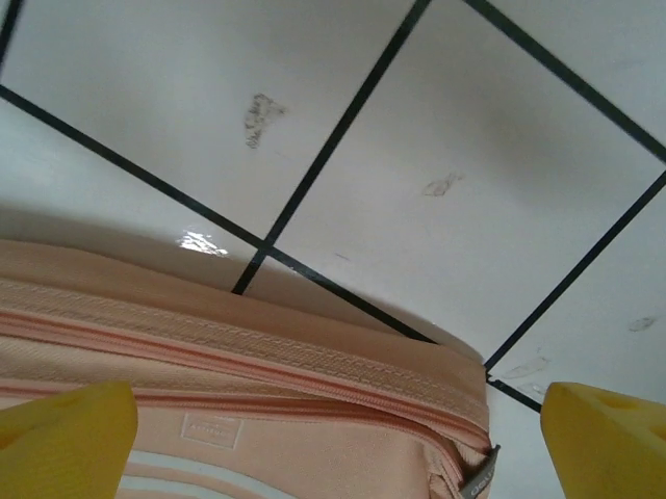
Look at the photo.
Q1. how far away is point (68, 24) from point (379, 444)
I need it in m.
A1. 0.173 m

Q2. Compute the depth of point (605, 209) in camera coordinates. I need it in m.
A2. 0.140 m

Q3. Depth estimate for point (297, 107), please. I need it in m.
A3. 0.129 m

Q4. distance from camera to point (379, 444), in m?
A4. 0.154 m

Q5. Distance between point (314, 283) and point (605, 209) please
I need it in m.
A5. 0.104 m

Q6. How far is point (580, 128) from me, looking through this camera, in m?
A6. 0.130 m

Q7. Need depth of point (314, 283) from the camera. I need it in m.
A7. 0.150 m

